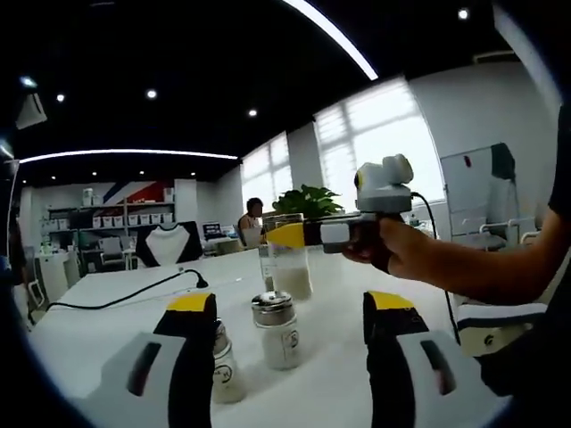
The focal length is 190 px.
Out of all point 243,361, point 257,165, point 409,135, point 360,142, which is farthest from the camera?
point 257,165

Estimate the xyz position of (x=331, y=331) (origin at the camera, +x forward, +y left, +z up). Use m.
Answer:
(0.230, -0.058, -0.172)

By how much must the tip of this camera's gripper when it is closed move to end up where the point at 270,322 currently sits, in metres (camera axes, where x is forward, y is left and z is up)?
(0.038, 0.018, -0.057)

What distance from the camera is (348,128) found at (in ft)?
8.32

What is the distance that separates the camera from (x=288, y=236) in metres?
0.21

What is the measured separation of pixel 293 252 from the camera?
0.24 metres

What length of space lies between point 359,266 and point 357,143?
93.00 inches

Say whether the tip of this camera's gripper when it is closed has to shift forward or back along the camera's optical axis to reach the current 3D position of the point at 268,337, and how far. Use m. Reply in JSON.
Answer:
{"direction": "forward", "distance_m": 0.036}

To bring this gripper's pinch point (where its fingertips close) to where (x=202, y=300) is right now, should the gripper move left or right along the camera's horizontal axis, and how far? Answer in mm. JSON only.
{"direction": "left", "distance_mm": 49}

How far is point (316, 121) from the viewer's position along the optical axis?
9.569 feet

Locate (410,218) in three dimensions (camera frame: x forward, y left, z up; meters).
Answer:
(0.979, -0.727, -0.035)

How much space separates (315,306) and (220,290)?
11.06 inches

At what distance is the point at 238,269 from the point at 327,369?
2.091 ft

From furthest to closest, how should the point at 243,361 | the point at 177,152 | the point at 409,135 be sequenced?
the point at 177,152, the point at 409,135, the point at 243,361

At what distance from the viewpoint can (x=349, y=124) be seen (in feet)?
8.26

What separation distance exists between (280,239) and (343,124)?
2.86 m

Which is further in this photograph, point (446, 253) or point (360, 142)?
point (360, 142)

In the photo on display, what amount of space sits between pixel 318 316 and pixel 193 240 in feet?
3.45

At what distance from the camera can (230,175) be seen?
482.2cm

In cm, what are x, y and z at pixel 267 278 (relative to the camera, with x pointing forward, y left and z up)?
(39.7, 5.4, -14.5)

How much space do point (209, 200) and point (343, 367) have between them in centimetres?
564.8

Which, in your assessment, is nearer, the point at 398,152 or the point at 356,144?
the point at 398,152

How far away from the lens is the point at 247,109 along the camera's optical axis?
291.5 centimetres

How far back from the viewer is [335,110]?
104.01 inches

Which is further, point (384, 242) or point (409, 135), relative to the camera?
point (409, 135)

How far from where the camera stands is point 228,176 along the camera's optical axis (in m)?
4.90

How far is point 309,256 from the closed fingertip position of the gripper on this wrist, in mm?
748
